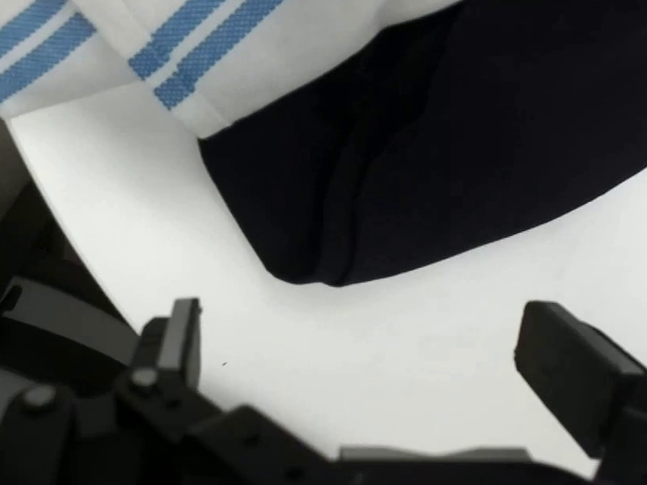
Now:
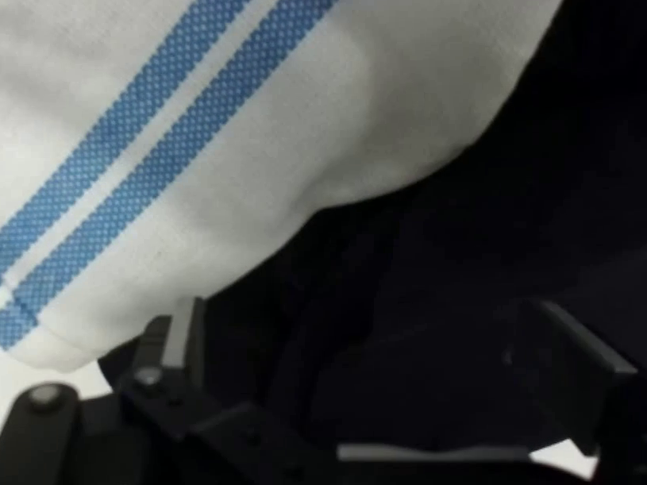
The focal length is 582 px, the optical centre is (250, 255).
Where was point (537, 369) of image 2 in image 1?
on the gripper
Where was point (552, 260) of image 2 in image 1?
[549, 61]
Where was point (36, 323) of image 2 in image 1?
[193, 89]
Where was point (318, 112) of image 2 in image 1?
out of view
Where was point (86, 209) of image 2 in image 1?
[233, 5]
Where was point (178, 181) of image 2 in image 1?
out of view
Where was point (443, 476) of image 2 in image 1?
on the gripper
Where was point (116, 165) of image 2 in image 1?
out of view
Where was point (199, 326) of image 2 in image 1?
on the gripper
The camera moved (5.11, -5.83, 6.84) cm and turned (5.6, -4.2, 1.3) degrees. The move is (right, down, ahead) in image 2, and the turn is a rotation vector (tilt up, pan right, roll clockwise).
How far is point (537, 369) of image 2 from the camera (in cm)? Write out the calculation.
In image 1: it moves with the camera, so can't triangulate
Depth ~ 15.0 cm
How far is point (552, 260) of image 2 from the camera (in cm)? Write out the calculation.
In image 1: (549, 61)
Lens distortion: small
With the camera's turn undone = (549, 61) rotated by (-5.6, 4.2, -1.3) degrees = (592, 109)
Disparity in y = 109 - 260 = -151 px
Pixels from centre = 109 - 255 = -146 px
Depth = (focal length * move down - pixels from centre * move ahead) / disparity = (582 * (-5.83) - (-146) * 6.84) / (-151) = (-3393.06 - (-998.64)) / (-151) = -2394.42 / (-151) = 15.9 cm
